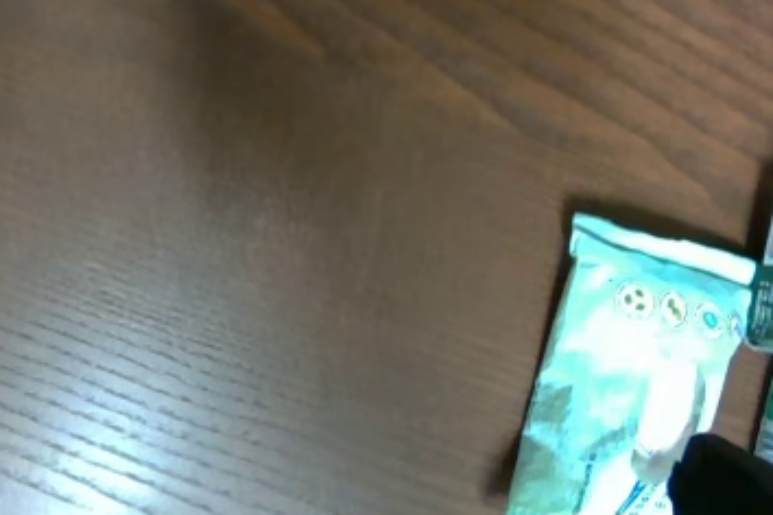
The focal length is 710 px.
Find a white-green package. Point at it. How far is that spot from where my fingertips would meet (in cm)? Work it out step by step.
Where the fingertips would meet: pixel (319, 477), depth ≈ 9.5 cm
White-green package: pixel (649, 321), depth ≈ 24.6 cm
Ahead = object depth − fingertip depth = 24.6 − 9.5 = 15.1 cm
Right of the fingertips ≈ 11.3 cm
Down from the fingertips ≈ 0.0 cm
Straight-line distance = √(ahead² + right² + down²) = √(15.1² + 11.3² + 0.0²) = 18.9 cm
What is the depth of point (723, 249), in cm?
27.5
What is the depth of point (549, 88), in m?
0.264
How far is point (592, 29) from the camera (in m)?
0.265
